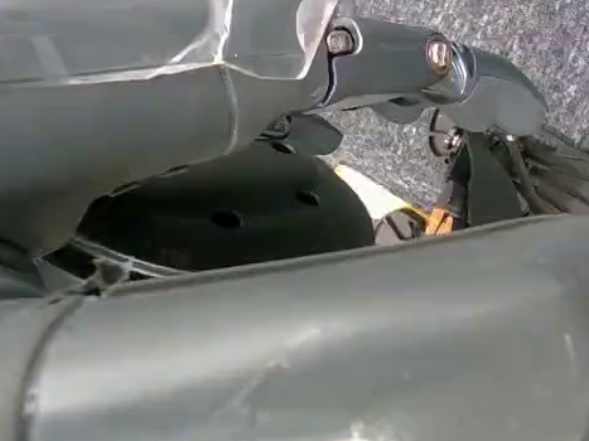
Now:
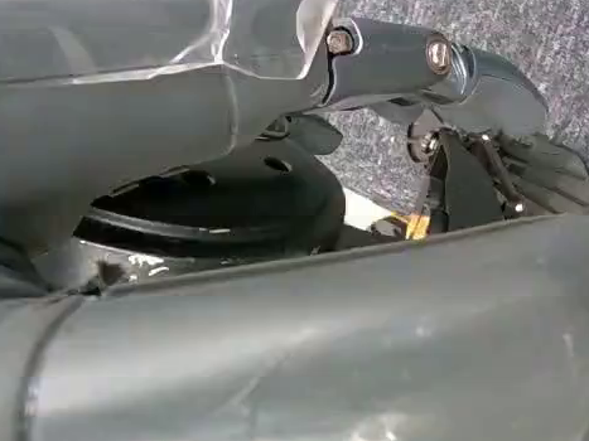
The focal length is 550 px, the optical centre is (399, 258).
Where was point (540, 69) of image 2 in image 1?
[571, 71]
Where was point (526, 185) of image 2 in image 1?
[547, 189]
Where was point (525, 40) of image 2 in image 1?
[558, 40]
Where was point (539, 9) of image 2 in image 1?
[575, 8]
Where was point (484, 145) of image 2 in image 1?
[508, 145]
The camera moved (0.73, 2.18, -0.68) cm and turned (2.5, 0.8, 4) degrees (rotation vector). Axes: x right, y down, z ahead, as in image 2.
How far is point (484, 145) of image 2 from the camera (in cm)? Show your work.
Same point in image 1: (508, 145)
Lens distortion: small
Without the rotation = (508, 145) rotated by (-2.5, -0.8, -4) degrees = (492, 163)
Parallax in y = 163 - 145 = 18 px
Pixels from centre = 163 - 258 = -95 px
Depth = (focal length × move down - pixels from centre × move ahead) / parallax = (550 × 2.18 - (-95) × (-0.68)) / 18 = (1199 - 64.6) / 18 = 1134.4 / 18 = 63.0 cm
